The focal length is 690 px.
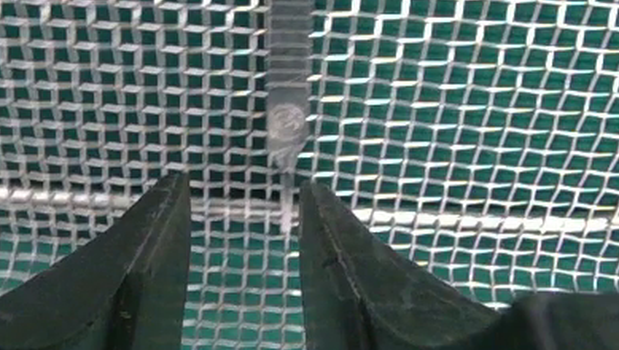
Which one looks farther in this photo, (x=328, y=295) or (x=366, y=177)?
(x=366, y=177)

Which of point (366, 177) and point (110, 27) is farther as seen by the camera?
point (366, 177)

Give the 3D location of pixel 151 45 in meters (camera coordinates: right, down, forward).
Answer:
(-0.037, -0.030, 0.156)

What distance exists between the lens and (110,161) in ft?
0.57

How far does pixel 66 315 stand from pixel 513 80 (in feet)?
0.40

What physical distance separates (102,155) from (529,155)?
0.11 m

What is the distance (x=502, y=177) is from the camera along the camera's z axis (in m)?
0.18

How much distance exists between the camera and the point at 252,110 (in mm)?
165

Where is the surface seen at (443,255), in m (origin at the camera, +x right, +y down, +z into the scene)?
(0.035, 0.021, 0.188)

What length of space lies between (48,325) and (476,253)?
5.44 inches

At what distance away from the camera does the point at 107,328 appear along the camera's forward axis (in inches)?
2.79

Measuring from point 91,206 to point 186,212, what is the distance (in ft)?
0.17

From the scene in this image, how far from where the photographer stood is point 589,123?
171mm

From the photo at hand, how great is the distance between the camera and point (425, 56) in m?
0.16

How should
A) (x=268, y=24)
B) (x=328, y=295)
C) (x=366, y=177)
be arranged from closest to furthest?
(x=328, y=295), (x=268, y=24), (x=366, y=177)

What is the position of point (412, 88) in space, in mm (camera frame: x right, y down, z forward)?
(24, -21, 164)

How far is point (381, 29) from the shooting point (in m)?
0.15

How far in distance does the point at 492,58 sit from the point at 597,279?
0.07m

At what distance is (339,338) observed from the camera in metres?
0.08

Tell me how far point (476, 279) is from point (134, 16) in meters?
0.11

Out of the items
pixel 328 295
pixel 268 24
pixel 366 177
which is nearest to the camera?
pixel 328 295

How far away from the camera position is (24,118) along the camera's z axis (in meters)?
0.17
